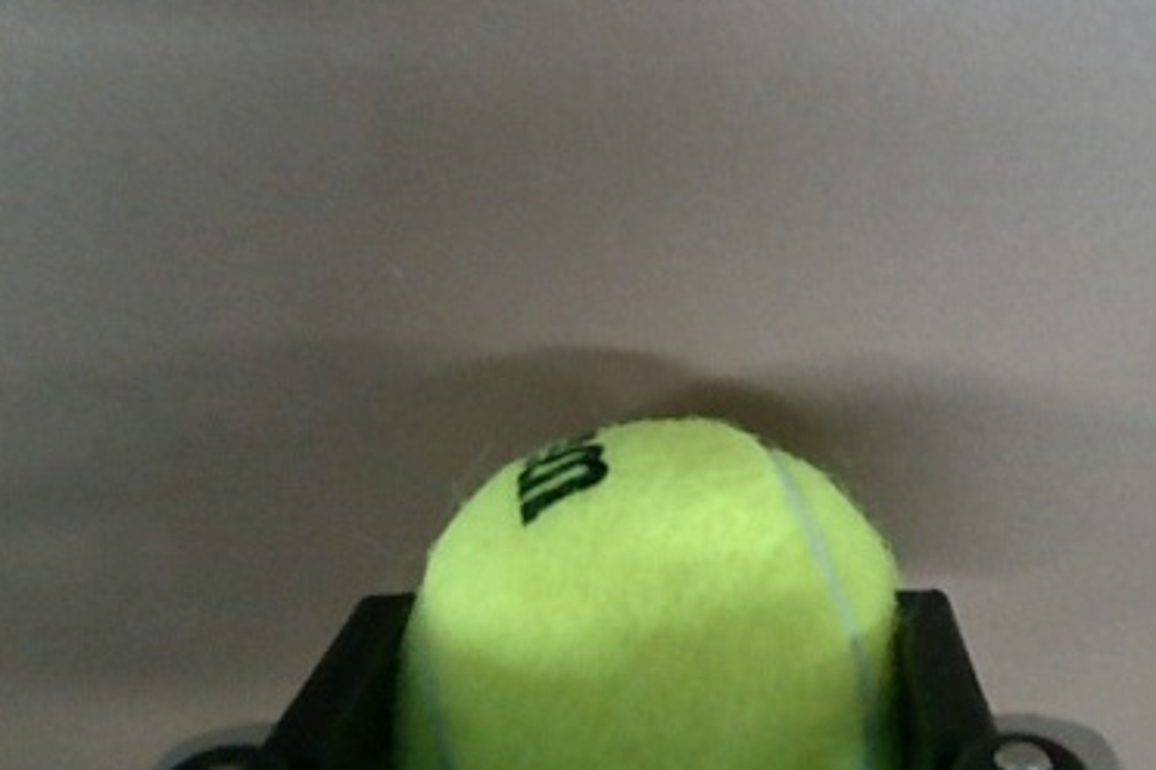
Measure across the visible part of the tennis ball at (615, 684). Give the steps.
True size ≈ 5.5 cm
Edge pixels: (400, 684), (889, 684)
Apparent size = 889 - 400 = 489 px
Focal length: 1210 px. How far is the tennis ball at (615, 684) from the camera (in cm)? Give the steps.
Depth = focal length * true size / apparent size = 1210 * 5.5 / 489 = 13.6 cm
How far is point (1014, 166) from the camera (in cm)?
17.1
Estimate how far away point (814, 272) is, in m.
0.173
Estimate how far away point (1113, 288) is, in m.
0.177
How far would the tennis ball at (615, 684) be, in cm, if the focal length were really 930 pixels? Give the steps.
Depth = focal length * true size / apparent size = 930 * 5.5 / 489 = 10.5 cm
